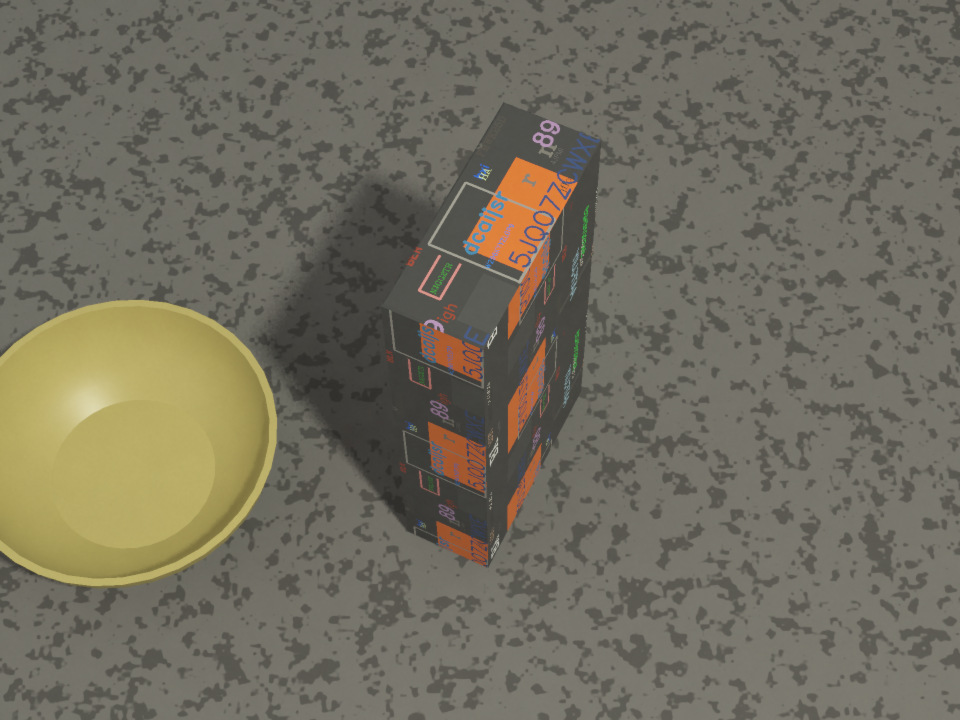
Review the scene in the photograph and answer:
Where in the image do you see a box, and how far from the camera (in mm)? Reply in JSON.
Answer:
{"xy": [492, 330], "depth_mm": 550}

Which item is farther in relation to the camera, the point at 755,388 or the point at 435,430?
the point at 755,388

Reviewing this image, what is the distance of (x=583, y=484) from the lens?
721 mm

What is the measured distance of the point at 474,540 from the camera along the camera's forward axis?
0.685 meters

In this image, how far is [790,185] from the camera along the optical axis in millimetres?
791

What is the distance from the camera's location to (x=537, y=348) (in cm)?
62.2

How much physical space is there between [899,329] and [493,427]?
0.232 metres

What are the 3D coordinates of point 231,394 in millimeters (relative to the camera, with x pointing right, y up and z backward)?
(-102, -14, -725)

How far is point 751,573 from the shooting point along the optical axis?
27.62 inches

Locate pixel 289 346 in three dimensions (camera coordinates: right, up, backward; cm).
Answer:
(-8.1, 0.6, -75.4)

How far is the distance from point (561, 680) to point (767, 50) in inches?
12.73

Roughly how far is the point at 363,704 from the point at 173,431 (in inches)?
5.59

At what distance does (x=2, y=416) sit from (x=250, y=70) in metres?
0.212

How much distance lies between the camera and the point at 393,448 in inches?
28.75

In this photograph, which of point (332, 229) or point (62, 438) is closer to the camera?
point (62, 438)

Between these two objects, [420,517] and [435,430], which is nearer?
[435,430]

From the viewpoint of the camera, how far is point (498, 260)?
22.11 inches

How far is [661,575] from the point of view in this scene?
2.302 feet
